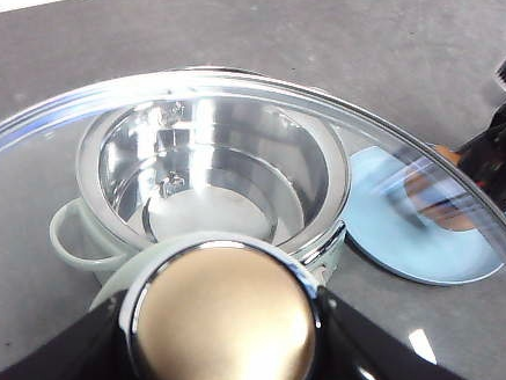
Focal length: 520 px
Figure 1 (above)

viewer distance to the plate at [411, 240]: 58.1 cm.
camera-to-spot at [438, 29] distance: 87.1 cm.
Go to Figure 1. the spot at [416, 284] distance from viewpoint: 54.9 cm.
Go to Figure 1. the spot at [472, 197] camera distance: 17.8 cm.
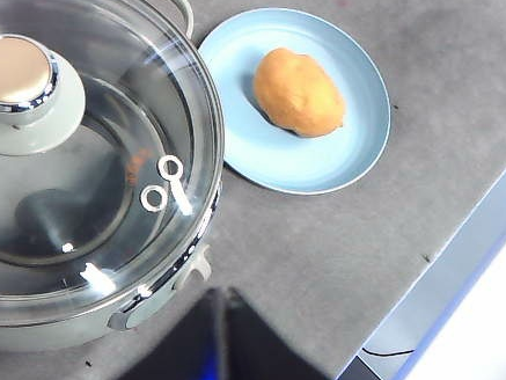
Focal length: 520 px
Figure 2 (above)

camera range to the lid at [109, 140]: 41.6 cm.
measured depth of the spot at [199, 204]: 32.7 cm.
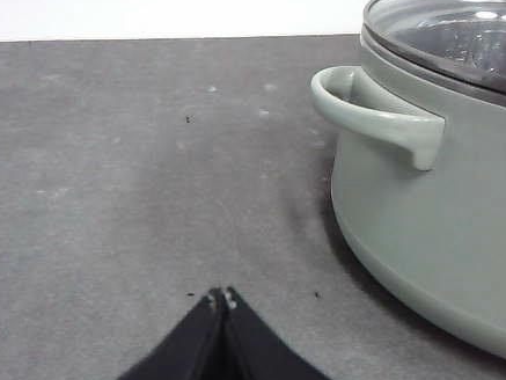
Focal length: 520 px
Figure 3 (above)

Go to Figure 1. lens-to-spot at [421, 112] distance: 73.5 cm.
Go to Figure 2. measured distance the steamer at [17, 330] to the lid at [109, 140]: 18.1 cm.
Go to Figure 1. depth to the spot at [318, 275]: 43.2 cm.
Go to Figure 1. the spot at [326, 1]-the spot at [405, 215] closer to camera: The spot at [405, 215].
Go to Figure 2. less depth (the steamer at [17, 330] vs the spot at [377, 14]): The steamer at [17, 330].
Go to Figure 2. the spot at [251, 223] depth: 47.3 cm.
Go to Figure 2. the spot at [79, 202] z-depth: 39.7 cm.
